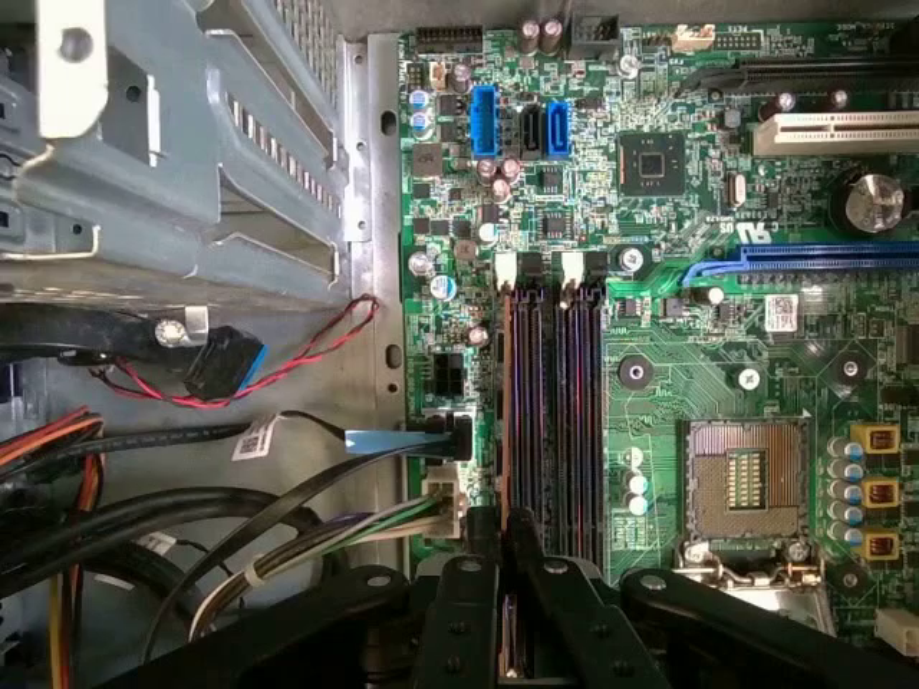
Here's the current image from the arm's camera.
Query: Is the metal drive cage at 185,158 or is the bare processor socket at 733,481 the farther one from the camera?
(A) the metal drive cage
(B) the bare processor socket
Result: B
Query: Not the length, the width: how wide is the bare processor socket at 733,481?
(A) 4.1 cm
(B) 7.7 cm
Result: A
